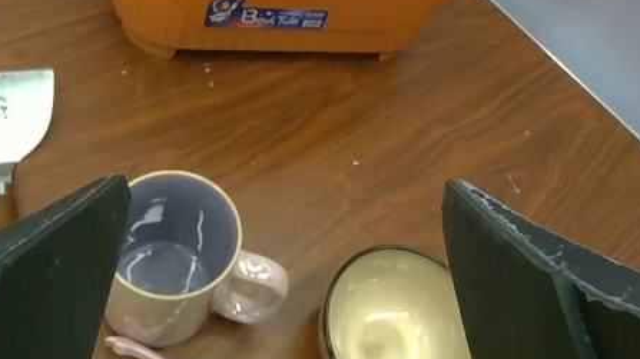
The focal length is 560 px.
Question: Is the mug closer to the image's right edge than to its left edge?
a) yes b) no
Answer: b

Question: Poking the mug so it moves away from the image's vertical centre line: left or right side?
a) right b) left
Answer: a

